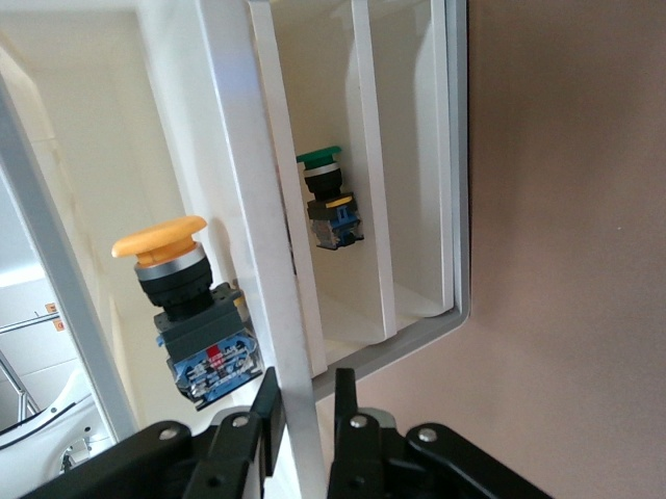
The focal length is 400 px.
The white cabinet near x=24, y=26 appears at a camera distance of 241mm.
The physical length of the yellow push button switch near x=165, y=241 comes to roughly 39mm.
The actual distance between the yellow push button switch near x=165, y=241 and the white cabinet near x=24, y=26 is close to 177mm.
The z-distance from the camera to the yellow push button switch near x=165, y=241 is 188mm.
